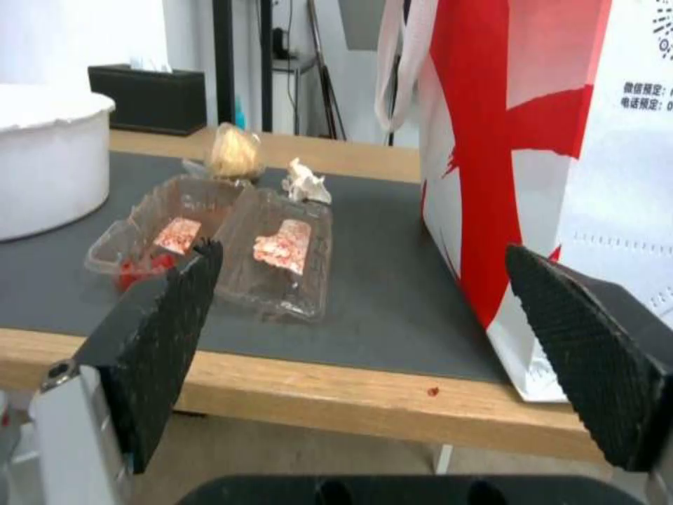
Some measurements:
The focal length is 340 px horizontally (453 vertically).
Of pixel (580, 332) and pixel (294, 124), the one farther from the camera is pixel (294, 124).
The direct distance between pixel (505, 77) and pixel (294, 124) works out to 74.5 inches.
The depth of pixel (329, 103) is 110.8 inches.
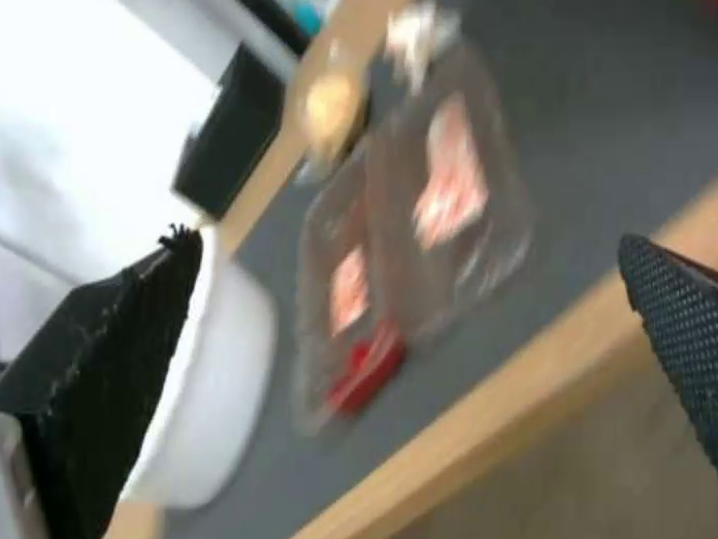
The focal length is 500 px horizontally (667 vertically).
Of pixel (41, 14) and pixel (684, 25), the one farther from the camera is pixel (41, 14).
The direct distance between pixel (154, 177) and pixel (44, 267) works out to 13.3 inches.
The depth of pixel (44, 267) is 44.5 inches.
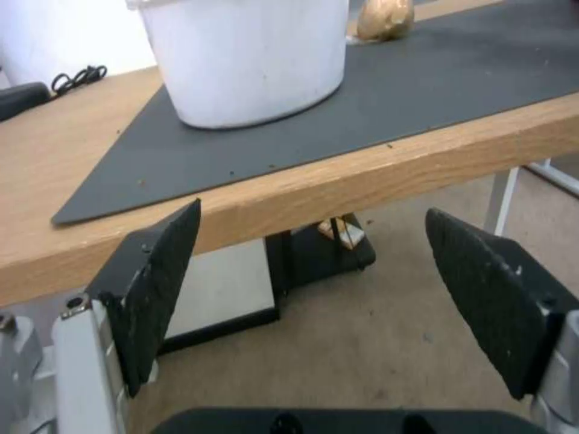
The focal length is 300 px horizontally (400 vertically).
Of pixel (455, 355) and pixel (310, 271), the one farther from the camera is pixel (310, 271).
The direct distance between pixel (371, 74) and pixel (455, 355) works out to 34.2 inches.
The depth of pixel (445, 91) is 10.2 inches.
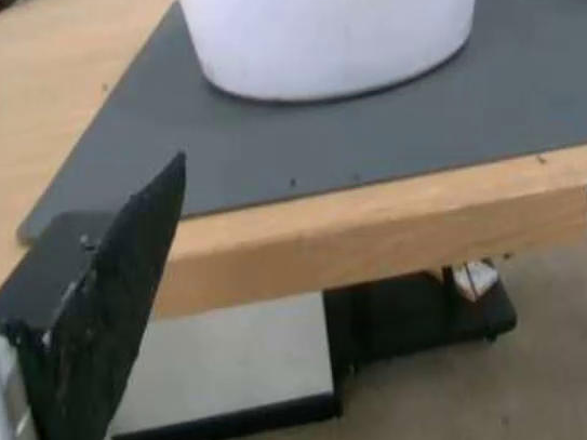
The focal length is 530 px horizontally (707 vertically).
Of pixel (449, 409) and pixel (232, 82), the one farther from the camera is pixel (449, 409).
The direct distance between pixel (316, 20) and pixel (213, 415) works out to 39.7 inches.
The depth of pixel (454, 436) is 41.7 inches.
